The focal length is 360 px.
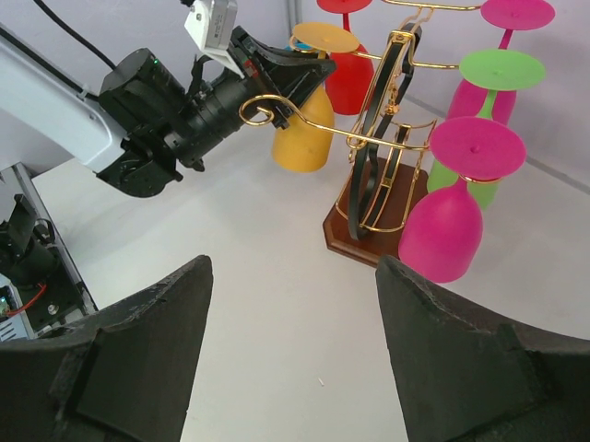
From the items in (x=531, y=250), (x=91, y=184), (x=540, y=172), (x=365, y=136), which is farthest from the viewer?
(x=91, y=184)

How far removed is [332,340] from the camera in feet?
1.536

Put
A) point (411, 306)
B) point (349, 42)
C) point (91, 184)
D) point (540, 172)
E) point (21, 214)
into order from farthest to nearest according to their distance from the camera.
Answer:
point (91, 184), point (540, 172), point (21, 214), point (349, 42), point (411, 306)

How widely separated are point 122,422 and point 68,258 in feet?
1.974

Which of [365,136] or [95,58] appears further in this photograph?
[95,58]

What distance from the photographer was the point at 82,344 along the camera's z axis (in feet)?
0.208

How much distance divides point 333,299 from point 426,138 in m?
0.381

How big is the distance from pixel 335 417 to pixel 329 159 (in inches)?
16.86

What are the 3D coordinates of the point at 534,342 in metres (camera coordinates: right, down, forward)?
(0.042, 0.022, 0.063)

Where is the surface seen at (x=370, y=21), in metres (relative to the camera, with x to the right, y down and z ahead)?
(0.156, -0.430, 0.771)

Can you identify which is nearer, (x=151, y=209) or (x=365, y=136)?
(x=365, y=136)

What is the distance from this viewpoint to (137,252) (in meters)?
0.574

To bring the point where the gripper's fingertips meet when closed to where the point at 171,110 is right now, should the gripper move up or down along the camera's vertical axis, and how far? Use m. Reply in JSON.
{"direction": "up", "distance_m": 0.128}

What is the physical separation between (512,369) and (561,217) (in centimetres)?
63.1

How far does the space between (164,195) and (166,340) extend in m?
0.593

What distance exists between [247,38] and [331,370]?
38.9cm

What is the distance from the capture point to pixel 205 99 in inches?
14.77

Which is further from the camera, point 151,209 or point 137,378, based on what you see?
point 151,209

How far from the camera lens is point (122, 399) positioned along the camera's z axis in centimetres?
7.1

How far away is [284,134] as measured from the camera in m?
0.455

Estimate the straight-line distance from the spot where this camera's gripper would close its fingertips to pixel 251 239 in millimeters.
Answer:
431

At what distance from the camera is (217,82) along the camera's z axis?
375 mm

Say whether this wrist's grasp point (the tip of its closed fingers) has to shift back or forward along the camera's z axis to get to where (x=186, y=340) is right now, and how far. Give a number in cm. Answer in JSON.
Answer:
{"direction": "back", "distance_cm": 3.6}

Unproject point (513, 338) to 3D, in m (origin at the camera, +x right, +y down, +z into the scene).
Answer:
(0.040, 0.022, 0.067)

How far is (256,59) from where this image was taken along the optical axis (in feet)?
1.159

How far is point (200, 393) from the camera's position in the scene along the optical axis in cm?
43.9

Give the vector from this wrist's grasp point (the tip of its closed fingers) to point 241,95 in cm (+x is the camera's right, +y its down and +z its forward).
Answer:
(-5.6, -14.7, 22.4)
